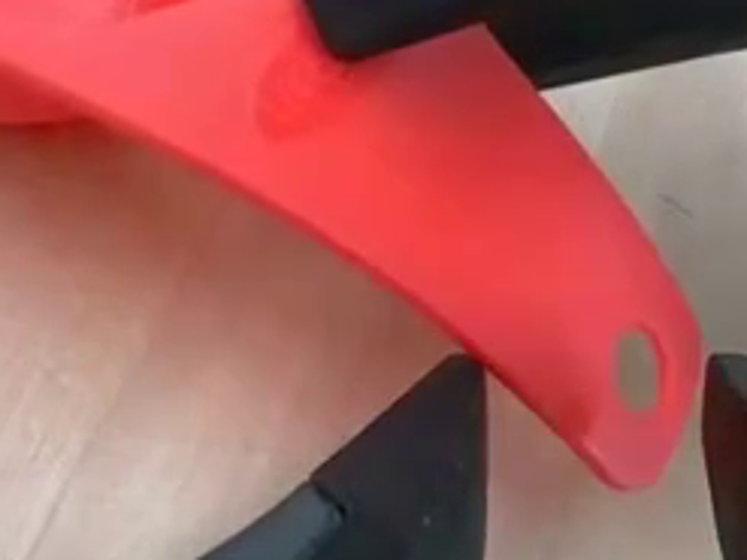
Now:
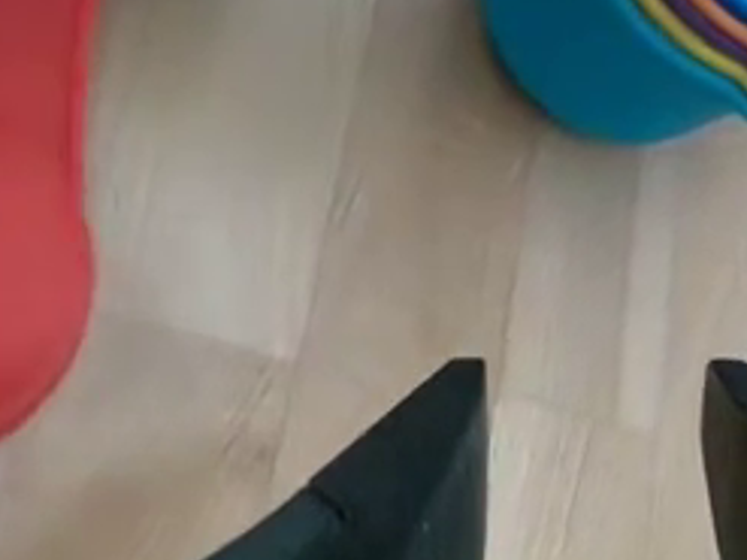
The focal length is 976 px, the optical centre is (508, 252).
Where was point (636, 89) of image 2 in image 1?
out of view
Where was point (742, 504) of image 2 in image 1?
on the gripper
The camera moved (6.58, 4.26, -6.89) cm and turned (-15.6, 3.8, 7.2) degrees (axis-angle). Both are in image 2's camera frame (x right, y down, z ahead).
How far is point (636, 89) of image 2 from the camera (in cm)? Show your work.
Match in image 1: out of view, so can't triangulate
Estimated depth: about 22.0 cm
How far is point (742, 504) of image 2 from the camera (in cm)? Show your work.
Match in image 1: it moves with the camera, so can't triangulate
Estimated depth: about 9.8 cm
